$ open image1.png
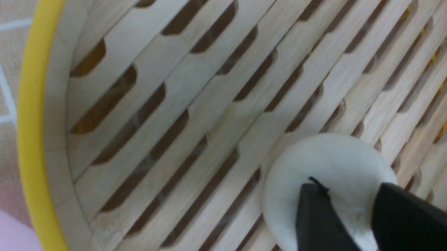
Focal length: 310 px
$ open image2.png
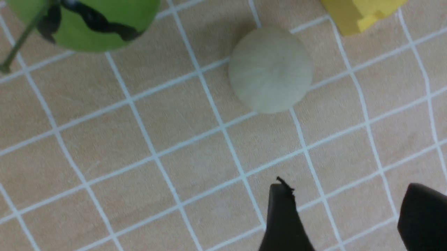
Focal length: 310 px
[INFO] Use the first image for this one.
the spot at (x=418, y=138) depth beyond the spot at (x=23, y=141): 0.08 meters
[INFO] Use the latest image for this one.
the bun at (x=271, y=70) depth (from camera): 0.21 meters
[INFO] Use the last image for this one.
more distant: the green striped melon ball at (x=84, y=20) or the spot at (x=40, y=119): the spot at (x=40, y=119)
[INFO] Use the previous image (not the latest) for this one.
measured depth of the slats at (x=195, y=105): 0.13 meters
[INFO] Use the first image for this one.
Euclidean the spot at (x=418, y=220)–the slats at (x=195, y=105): 0.09 meters
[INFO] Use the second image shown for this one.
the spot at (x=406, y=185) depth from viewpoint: 0.23 meters
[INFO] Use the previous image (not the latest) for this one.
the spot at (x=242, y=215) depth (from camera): 0.14 meters
